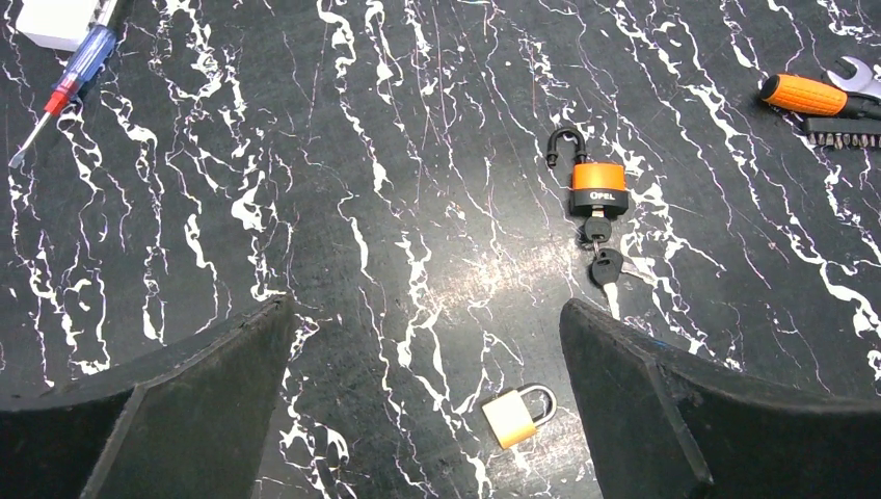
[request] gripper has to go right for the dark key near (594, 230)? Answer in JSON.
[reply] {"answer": true}
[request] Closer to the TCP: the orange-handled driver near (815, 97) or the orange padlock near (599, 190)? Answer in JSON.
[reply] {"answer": "orange padlock"}
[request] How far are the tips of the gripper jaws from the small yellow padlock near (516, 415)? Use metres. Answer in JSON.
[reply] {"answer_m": 0.238}
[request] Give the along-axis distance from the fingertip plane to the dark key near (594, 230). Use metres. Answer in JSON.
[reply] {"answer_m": 0.177}
